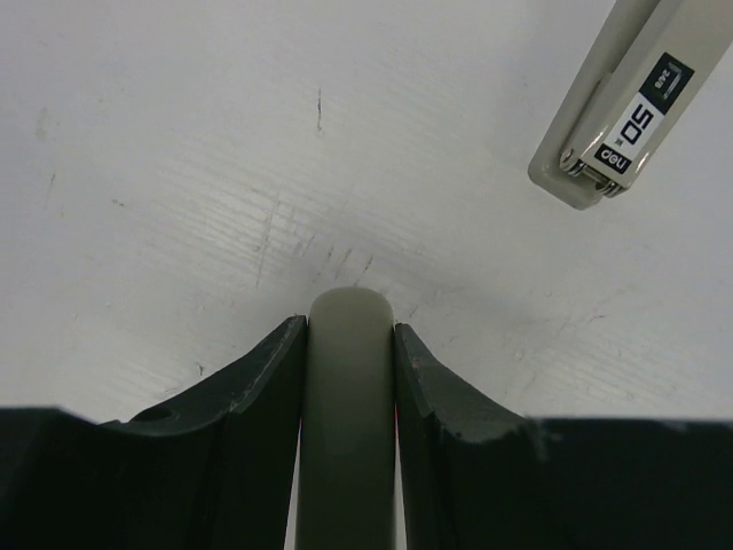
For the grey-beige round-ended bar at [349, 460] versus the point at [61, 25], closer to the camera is the grey-beige round-ended bar at [349, 460].
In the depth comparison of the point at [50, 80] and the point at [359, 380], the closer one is the point at [359, 380].
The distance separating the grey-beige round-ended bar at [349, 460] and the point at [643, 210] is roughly 0.168 m.
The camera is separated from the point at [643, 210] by 0.197 m.
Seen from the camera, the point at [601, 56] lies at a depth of 0.185 m.
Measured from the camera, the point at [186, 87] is 0.178 m away.
